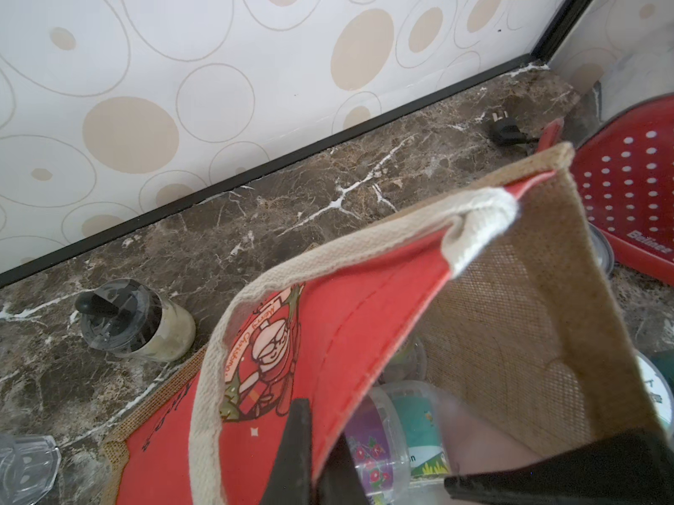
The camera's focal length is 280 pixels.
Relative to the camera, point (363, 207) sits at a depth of 43 cm.
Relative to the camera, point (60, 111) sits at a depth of 27 cm.
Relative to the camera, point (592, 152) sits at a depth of 34 cm.
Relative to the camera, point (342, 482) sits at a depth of 6 cm.
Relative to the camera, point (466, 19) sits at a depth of 47 cm.
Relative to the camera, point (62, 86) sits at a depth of 26 cm.
